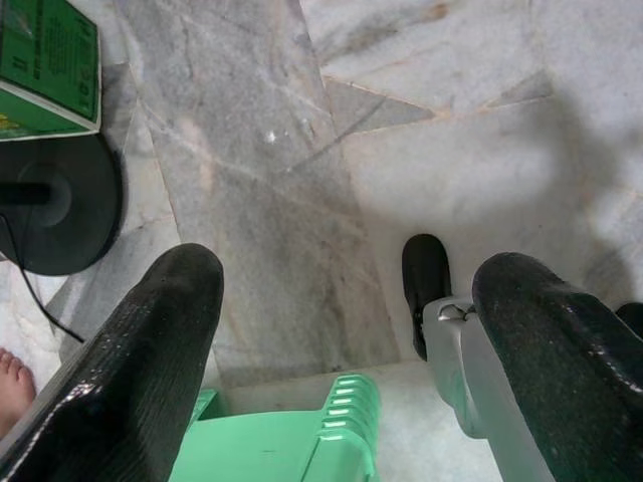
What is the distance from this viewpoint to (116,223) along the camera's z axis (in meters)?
0.74

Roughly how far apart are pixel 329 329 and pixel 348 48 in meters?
0.46

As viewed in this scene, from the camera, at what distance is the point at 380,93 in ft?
2.12

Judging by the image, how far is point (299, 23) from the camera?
2.168 feet

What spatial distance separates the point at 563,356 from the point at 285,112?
658 millimetres

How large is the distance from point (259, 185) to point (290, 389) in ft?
1.16

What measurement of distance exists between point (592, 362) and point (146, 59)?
0.82m

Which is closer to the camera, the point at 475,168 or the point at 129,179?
the point at 475,168

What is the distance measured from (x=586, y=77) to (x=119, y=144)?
76.6 centimetres

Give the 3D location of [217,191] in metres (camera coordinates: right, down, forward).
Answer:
(-0.186, -0.083, 0.708)

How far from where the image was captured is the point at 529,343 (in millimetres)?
79

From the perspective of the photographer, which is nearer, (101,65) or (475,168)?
(475,168)

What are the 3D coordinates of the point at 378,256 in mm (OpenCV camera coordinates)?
(86, 28, 667)

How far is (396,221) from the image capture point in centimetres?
65.8

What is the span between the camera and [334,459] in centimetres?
48.1

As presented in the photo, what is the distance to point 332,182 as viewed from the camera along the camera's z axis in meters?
0.67

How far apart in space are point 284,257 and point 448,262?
0.876 ft

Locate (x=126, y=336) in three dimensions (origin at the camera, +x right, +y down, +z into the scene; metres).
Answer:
(-0.031, 0.015, 0.063)

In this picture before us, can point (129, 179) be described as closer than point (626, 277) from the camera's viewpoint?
No

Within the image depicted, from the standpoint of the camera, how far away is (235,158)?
2.289 feet

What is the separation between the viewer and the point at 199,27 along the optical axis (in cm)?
69.5
